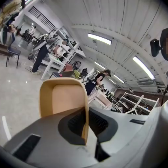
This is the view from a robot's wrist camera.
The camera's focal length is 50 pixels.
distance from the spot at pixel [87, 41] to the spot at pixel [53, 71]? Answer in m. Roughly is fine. 2.9 m.
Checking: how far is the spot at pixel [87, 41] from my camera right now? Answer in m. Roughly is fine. 2.6 m.
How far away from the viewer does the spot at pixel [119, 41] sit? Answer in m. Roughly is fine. 1.3 m.
